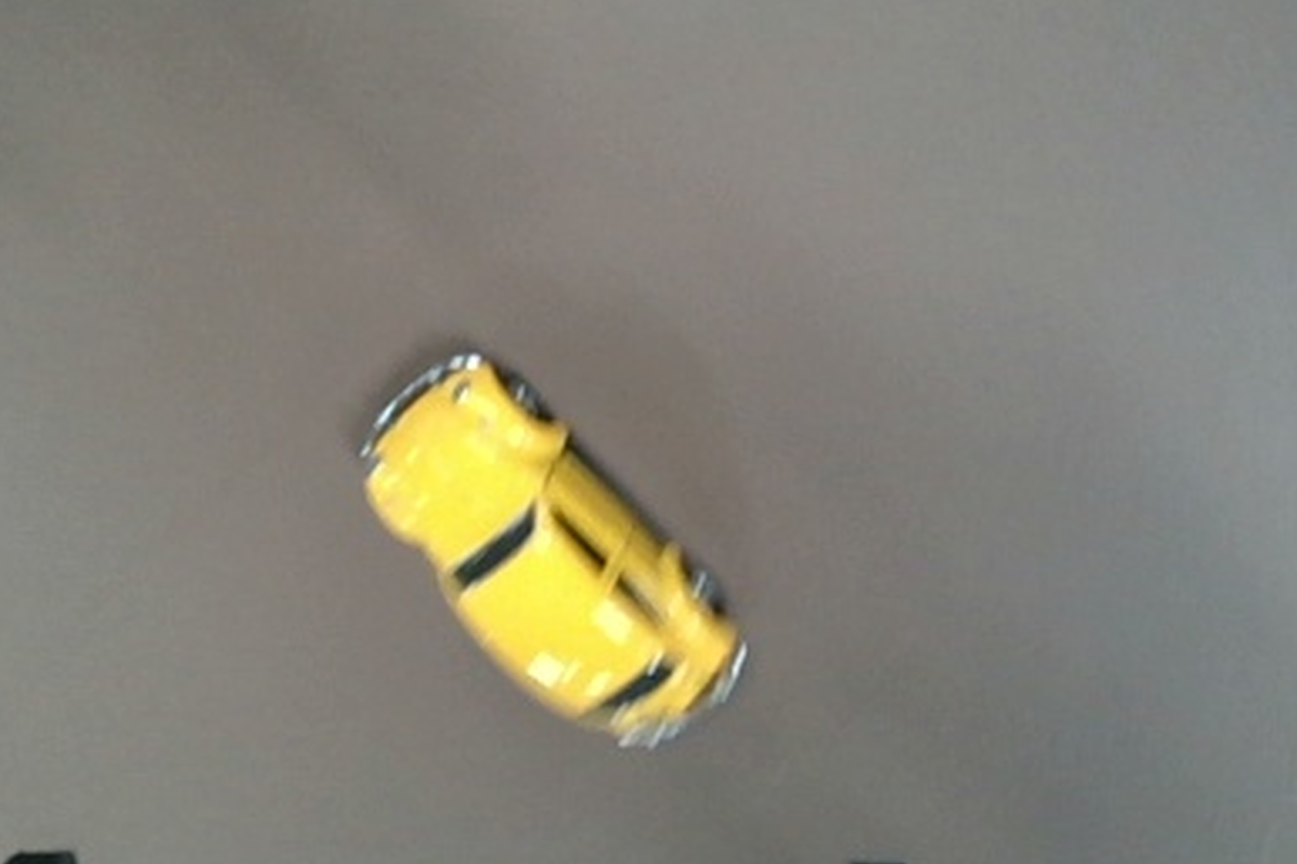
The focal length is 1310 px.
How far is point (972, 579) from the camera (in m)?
0.326
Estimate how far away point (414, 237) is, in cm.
31.8
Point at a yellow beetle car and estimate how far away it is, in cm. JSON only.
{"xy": [586, 603], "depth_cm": 30.7}
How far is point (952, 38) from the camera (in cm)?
28.2
